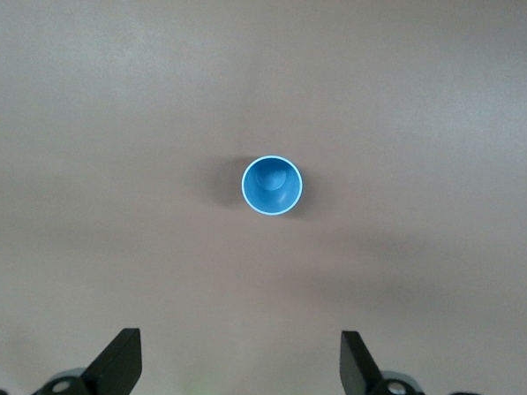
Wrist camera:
Compute the displacement from the fingertips to the light-blue cup in the end-effector frame. Report lengths in cm. Format: JSON Positive means right and down and forward. -> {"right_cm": 2.6, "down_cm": -6.6, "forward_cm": 39.4}
